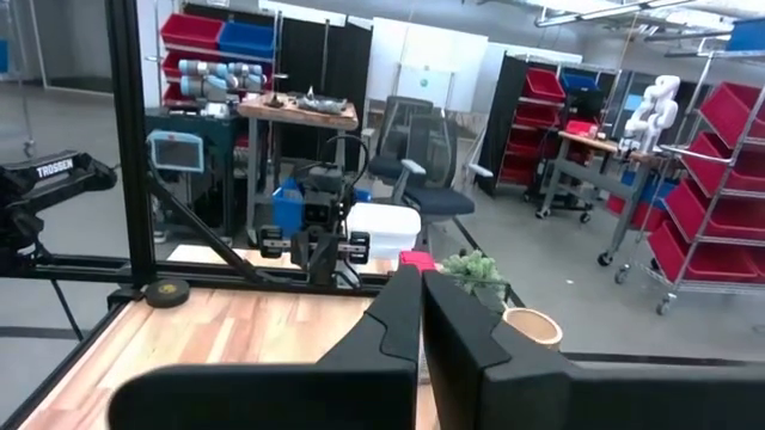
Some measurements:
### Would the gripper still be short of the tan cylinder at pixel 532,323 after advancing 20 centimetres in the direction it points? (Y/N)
Y.

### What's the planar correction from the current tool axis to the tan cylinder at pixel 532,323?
14.1 centimetres to the right and 18.3 centimetres down.

